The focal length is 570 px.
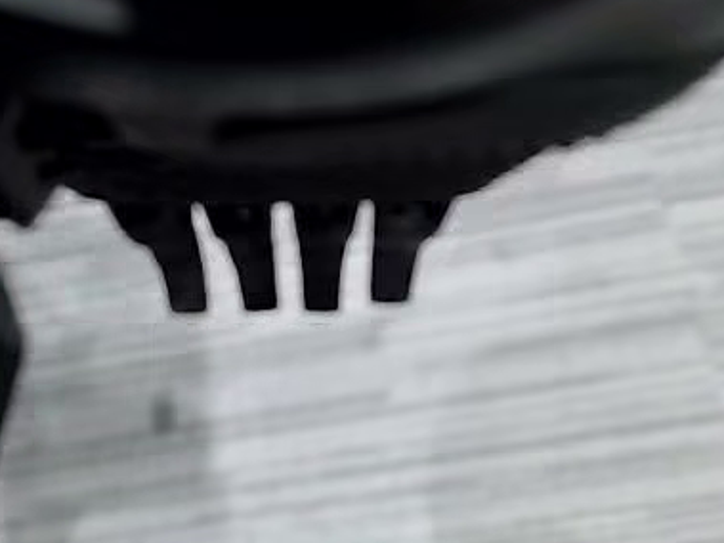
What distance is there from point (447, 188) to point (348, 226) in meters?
0.055

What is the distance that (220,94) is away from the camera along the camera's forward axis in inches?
2.33

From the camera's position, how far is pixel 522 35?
2.28 inches

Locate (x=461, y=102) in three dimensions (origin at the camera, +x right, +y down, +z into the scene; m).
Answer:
(0.010, -0.018, 0.065)

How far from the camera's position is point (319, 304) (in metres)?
0.160

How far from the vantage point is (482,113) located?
6.7cm

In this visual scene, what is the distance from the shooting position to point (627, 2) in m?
0.059

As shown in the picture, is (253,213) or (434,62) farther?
(253,213)

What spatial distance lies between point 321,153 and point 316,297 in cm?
8.9

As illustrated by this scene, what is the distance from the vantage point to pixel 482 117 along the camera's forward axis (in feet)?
0.221

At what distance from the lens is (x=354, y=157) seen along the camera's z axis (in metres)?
0.074

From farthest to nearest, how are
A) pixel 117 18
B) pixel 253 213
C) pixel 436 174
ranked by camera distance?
pixel 253 213 → pixel 436 174 → pixel 117 18

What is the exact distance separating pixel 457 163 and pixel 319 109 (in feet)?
0.075

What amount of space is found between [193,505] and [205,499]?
0.048 ft

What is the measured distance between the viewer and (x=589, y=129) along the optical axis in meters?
0.073

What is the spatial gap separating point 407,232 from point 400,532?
585 mm

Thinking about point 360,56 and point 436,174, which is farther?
point 436,174

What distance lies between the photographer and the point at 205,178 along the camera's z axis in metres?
0.076

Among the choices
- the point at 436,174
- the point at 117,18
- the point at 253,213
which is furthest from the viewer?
the point at 253,213

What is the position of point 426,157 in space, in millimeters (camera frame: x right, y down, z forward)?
(8, -14, 76)

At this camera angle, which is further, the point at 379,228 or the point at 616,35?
the point at 379,228

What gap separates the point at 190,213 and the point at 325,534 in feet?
1.964

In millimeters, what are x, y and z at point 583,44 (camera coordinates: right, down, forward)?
(21, -22, 60)
